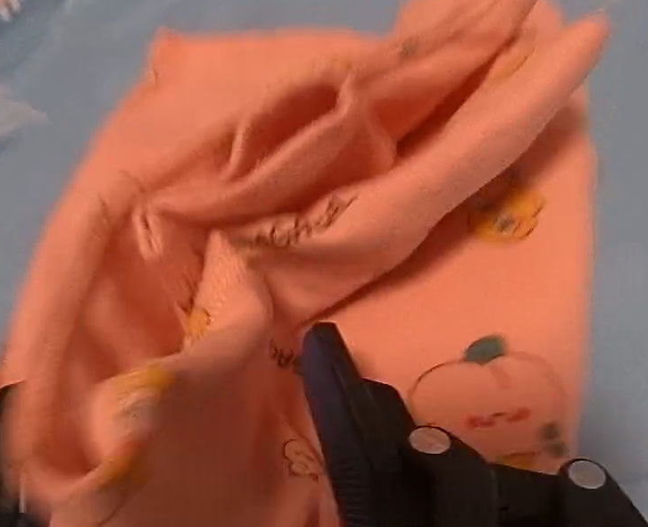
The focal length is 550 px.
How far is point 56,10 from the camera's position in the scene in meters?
0.346

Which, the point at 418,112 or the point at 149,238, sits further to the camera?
the point at 418,112

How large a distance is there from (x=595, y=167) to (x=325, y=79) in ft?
0.364

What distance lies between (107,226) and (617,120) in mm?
191

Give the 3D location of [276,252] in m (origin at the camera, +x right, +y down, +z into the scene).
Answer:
(-0.012, -0.003, 0.138)

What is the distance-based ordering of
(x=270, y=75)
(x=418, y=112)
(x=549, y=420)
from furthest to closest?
1. (x=270, y=75)
2. (x=418, y=112)
3. (x=549, y=420)

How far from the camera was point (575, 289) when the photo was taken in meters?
0.148

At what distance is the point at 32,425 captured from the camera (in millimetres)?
81

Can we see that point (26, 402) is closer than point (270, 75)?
Yes

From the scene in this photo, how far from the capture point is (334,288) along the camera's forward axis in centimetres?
15.1

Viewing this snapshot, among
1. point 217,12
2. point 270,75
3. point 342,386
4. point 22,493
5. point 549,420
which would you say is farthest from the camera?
point 217,12

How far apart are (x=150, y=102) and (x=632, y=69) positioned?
0.723 feet

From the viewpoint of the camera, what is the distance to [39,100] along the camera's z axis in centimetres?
29.4

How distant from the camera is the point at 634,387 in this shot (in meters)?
0.148

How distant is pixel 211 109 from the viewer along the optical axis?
223 millimetres

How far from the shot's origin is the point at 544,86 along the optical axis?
0.137m

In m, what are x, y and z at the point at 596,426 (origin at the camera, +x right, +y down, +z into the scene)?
(0.082, 0.049, 0.145)

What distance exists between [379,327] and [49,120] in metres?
0.236

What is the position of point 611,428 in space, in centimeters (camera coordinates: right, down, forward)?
(8.7, 5.0, 14.4)

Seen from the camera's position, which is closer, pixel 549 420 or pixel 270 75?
pixel 549 420

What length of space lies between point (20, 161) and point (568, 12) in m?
0.299

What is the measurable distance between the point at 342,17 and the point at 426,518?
24.4 cm

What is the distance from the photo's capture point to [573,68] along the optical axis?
139 mm
